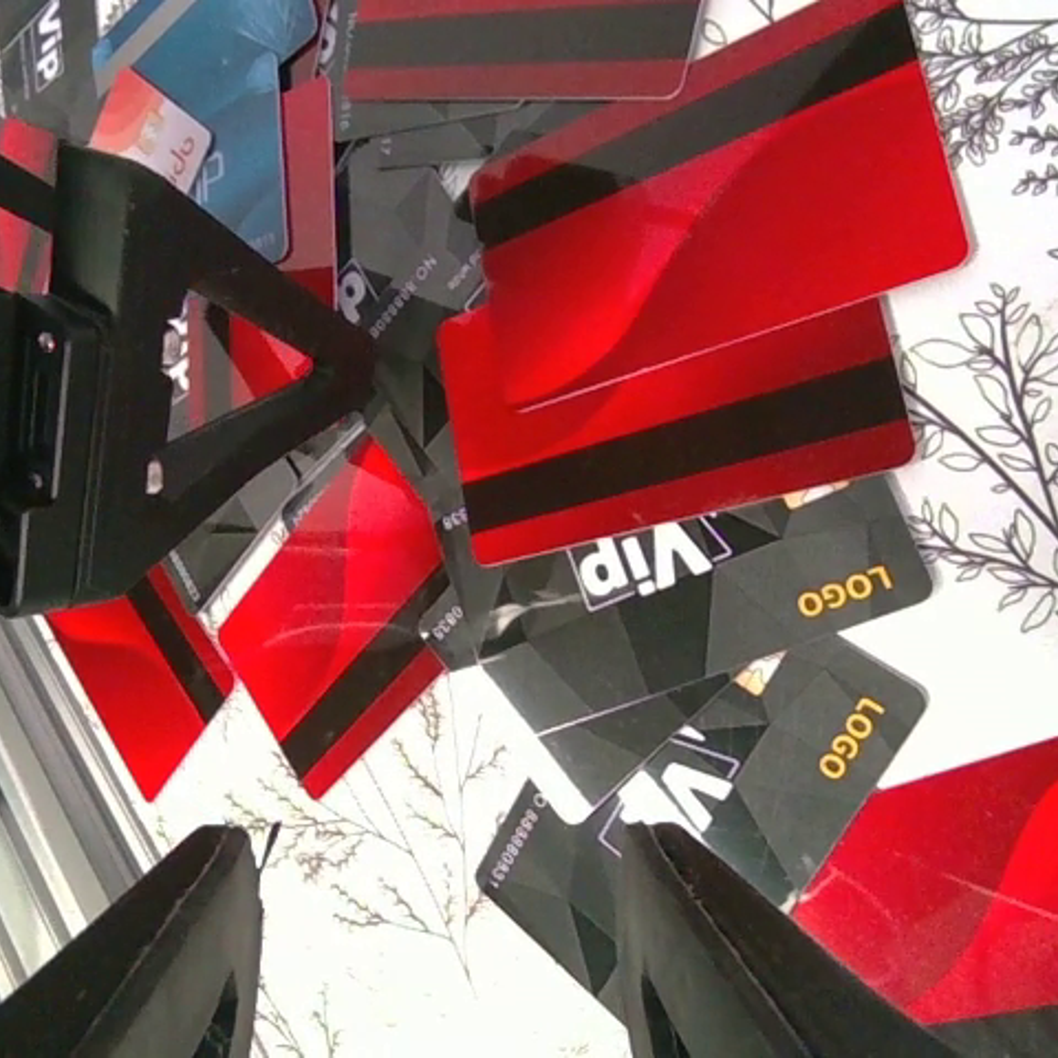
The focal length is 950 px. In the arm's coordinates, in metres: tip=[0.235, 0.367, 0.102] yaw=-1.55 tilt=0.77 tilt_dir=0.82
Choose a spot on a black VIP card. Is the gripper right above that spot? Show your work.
Black VIP card: pixel (735, 781)
Going straight down, the gripper lands at: (745, 752)
Error right in the picture: about -0.002 m
Error up in the picture: about -0.005 m
Picture right, in the arm's axes = (cos(yaw), sin(yaw)) = (cos(-1.55), sin(-1.55)) = (0.021, -1.000)
Picture up, in the arm's axes = (-sin(yaw), cos(yaw)) = (1.000, 0.021)
Move = error right * picture right + error up * picture up = -0.002 * (0.021, -1.000) + (-0.005) * (1.000, 0.021) = (-0.005, 0.002) m
Goal = tip + move = (0.235, 0.367) + (-0.005, 0.002) = (0.230, 0.369) m
Length of the move = sqrt((-0.005)^2 + 0.002^2) = 0.005 m
Lined up (within 0.02 m)? 0.005 < 0.02, so yes
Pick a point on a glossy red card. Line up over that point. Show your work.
Glossy red card: pixel (710, 214)
Going straight down, the gripper lands at: (745, 752)
Error right in the picture: about -0.003 m
Error up in the picture: about 0.098 m
Picture right, in the arm's axes = (cos(yaw), sin(yaw)) = (cos(-1.55), sin(-1.55)) = (0.021, -1.000)
Picture up, in the arm's axes = (-sin(yaw), cos(yaw)) = (1.000, 0.021)
Move = error right * picture right + error up * picture up = -0.003 * (0.021, -1.000) + 0.098 * (1.000, 0.021) = (0.098, 0.005) m
Goal = tip + move = (0.235, 0.367) + (0.098, 0.005) = (0.333, 0.372) m
Length of the move = sqrt(0.098^2 + 0.005^2) = 0.098 m
Lined up to begin with (within 0.02 m)? 0.098 >= 0.02, so no
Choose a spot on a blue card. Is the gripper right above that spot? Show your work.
Blue card: pixel (210, 45)
Going straight down, the gripper lands at: (745, 752)
Error right in the picture: about -0.135 m
Error up in the picture: about 0.176 m
Picture right, in the arm's axes = (cos(yaw), sin(yaw)) = (cos(-1.55), sin(-1.55)) = (0.021, -1.000)
Picture up, in the arm's axes = (-sin(yaw), cos(yaw)) = (1.000, 0.021)
Move = error right * picture right + error up * picture up = -0.135 * (0.021, -1.000) + 0.176 * (1.000, 0.021) = (0.173, 0.139) m
Goal = tip + move = (0.235, 0.367) + (0.173, 0.139) = (0.408, 0.506) m
Length of the move = sqrt(0.173^2 + 0.139^2) = 0.222 m
Lined up (within 0.02 m)? 0.222 >= 0.02, so no
